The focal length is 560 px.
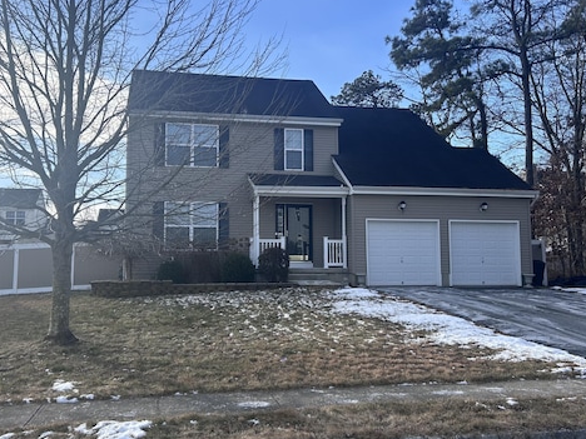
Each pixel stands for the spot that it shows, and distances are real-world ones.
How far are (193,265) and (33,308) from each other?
4.51 metres

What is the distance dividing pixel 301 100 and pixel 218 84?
1026 centimetres

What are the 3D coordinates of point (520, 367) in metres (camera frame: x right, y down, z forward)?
(3.14, 2.05, 7.89)

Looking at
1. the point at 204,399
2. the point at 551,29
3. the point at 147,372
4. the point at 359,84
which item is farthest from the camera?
the point at 359,84

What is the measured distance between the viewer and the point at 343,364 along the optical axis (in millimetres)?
7893

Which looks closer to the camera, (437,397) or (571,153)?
(437,397)

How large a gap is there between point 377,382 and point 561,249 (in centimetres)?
1917

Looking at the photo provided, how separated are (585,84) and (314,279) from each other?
582 inches

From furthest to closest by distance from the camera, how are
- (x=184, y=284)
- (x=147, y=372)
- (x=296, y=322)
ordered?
(x=184, y=284)
(x=296, y=322)
(x=147, y=372)

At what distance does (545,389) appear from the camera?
22.4ft

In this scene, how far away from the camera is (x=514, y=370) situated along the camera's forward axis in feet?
25.3

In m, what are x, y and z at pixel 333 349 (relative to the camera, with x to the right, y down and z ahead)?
(0.63, 2.05, 8.81)

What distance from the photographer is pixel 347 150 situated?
19708 mm

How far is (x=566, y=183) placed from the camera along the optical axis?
2303 centimetres

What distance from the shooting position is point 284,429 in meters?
5.16

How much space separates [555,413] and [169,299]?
10141 millimetres

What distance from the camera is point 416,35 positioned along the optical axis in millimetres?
26809

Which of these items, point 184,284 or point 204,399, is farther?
point 184,284

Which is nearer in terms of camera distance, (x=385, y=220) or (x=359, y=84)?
(x=385, y=220)

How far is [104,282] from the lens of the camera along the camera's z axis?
1523 centimetres

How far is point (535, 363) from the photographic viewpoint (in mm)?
8122

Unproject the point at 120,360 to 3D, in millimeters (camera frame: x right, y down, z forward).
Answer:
(-2512, 2060, 8032)

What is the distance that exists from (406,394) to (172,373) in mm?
3021
